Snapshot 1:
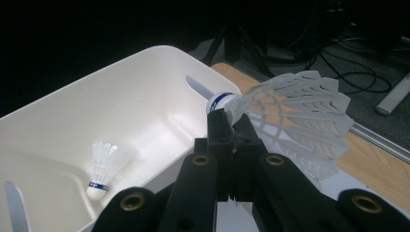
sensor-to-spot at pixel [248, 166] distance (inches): 3.1
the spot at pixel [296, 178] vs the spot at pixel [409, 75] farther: spot at pixel [409, 75]
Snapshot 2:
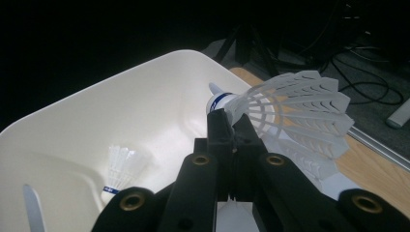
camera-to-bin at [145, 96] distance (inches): 12.6
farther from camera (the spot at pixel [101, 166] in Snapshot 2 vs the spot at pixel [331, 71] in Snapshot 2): spot at pixel [331, 71] in Snapshot 2
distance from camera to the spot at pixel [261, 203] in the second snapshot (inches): 2.7
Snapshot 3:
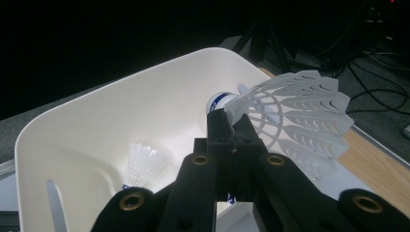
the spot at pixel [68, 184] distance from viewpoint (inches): 9.4
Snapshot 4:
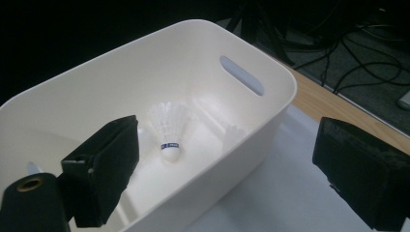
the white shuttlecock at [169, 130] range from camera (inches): 13.8
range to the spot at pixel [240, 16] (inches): 53.0
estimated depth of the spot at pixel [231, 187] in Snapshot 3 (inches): 3.2
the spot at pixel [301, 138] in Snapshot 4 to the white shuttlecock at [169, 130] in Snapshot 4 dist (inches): 8.3
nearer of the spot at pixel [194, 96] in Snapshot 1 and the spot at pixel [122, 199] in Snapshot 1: spot at pixel [122, 199] in Snapshot 1
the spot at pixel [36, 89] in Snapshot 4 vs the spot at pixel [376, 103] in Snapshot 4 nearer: spot at pixel [36, 89] in Snapshot 4
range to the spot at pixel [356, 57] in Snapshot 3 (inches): 59.9
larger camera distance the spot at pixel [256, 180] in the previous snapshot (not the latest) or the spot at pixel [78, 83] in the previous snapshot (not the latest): spot at pixel [78, 83] in the previous snapshot (not the latest)
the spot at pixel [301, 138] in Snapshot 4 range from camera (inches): 12.8
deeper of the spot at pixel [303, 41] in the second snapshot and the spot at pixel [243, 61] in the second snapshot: spot at pixel [243, 61] in the second snapshot
